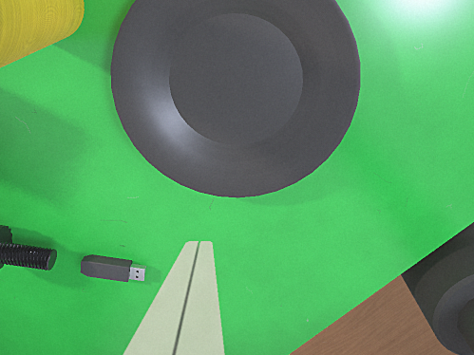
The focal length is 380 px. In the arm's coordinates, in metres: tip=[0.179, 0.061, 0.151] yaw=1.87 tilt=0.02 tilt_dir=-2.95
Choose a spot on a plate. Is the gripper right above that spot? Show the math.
Plate: at (236, 74)
Where the gripper would land: (226, 98)
Gap right in the picture ≈ 0.008 m
Gap up in the picture ≈ 0.018 m
Picture right, in the arm's axes = (cos(yaw), sin(yaw)) = (cos(1.87), sin(1.87)) = (-0.295, 0.956)
Picture up, in the arm's axes = (-sin(yaw), cos(yaw)) = (-0.956, -0.295)
Move = gap right · picture right + gap up · picture up = 0.008 · (-0.295, 0.956) + 0.018 · (-0.956, -0.295) = (-0.020, 0.002) m
Target = tip + move = (0.179, 0.061) + (-0.020, 0.002) = (0.159, 0.063) m
Distance to move = √((-0.020)² + 0.002²) = 0.02010 m
Lined up (within 0.02 m)? 0.02010 ≥ 0.02, so no
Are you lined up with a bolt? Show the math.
Bolt: at (0, 251)
Where the gripper would land: (226, 98)
Gap right in the picture ≈ -0.168 m
Gap up in the picture ≈ -0.110 m
Picture right, in the arm's axes = (cos(yaw), sin(yaw)) = (cos(1.87), sin(1.87)) = (-0.295, 0.956)
Picture up, in the arm's axes = (-sin(yaw), cos(yaw)) = (-0.956, -0.295)
Move = gap right · picture right + gap up · picture up = -0.168 · (-0.295, 0.956) + (-0.110) · (-0.956, -0.295) = (0.155, -0.128) m
Target = tip + move = (0.179, 0.061) + (0.155, -0.128) = (0.334, -0.067) m
Distance to move = √(0.155² + (-0.128)²) = 0.201 m
Lined up (within 0.02 m)? 0.201 ≥ 0.02, so no
